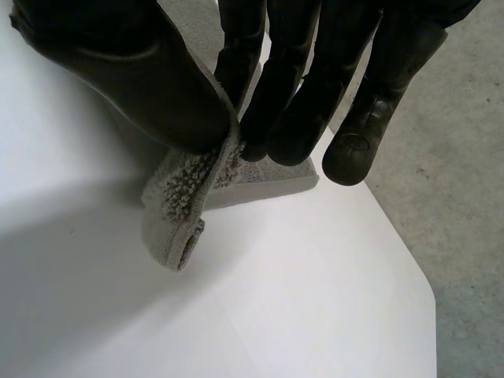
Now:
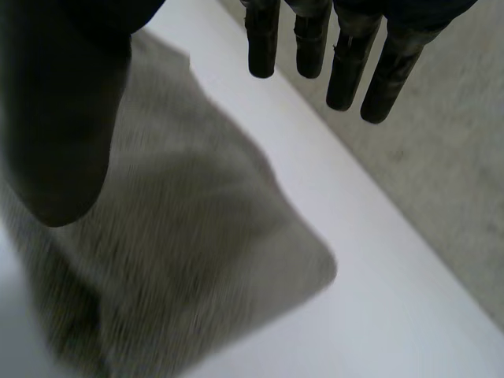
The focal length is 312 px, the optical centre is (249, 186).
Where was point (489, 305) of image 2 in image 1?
[409, 238]
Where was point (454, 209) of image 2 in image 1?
[392, 152]
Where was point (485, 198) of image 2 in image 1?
[418, 142]
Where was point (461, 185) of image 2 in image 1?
[400, 130]
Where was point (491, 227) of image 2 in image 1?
[420, 169]
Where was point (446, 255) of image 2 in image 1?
[380, 194]
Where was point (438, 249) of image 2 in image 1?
[374, 188]
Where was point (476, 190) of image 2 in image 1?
[412, 136]
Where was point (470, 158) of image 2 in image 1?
[410, 105]
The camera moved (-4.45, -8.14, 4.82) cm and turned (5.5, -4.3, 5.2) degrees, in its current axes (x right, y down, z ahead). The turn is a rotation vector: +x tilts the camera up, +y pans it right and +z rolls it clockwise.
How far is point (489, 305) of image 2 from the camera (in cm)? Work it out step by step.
In image 1: (409, 238)
Lens distortion: small
Corrected for the turn = (409, 238) rotated by (-5.5, 4.3, -5.2) degrees = (449, 255)
Disparity in y = 255 - 305 = -50 px
Pixels from centre = 255 - 186 = 69 px
Depth = (focal length * move down - pixels from centre * move ahead) / disparity = (312 * (-8.14) - 69 * 4.82) / (-50) = (-2539.68 - 332.58) / (-50) = -2872.26 / (-50) = 57.4 cm
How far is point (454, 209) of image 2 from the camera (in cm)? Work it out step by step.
In image 1: (392, 152)
Lens distortion: small
Corrected for the turn = (392, 152) rotated by (-5.5, 4.3, -5.2) degrees = (418, 167)
Disparity in y = 167 - 209 = -42 px
Pixels from centre = 167 - 186 = -19 px
Depth = (focal length * move down - pixels from centre * move ahead) / disparity = (312 * (-8.14) - (-19) * 4.82) / (-42) = (-2539.68 - (-91.58)) / (-42) = -2448.1 / (-42) = 58.3 cm
